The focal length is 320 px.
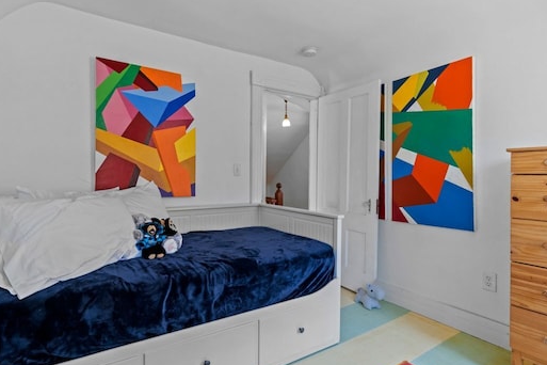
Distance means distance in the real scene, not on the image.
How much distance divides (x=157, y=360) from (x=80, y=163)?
4.66ft

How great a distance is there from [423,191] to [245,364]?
1843 millimetres

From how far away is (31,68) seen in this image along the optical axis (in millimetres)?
1910

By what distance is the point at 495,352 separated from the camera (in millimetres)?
2107

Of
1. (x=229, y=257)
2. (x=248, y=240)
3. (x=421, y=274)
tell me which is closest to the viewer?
(x=229, y=257)

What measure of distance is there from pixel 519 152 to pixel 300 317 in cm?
148

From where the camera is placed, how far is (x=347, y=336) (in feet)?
7.23

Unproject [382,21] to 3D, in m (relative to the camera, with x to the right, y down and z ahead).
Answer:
(0.77, -1.15, 2.31)

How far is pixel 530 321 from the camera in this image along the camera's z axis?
1.71 metres

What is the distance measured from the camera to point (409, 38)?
8.26 feet

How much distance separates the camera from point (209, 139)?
269cm

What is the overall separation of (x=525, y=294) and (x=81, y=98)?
288 centimetres

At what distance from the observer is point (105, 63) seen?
214 centimetres

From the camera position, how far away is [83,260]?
1399mm

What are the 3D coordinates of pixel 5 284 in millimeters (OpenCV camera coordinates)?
(-1078, 410, 1203)

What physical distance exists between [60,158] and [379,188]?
2.52 meters

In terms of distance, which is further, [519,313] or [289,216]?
[289,216]

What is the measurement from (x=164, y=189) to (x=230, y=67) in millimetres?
1234

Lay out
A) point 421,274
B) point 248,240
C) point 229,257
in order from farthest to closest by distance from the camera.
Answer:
point 421,274, point 248,240, point 229,257

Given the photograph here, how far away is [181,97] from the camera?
2.50 meters

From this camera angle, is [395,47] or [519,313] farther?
[395,47]

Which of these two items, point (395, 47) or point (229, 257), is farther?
point (395, 47)

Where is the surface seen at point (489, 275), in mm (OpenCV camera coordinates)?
(1457, 631, 2269)
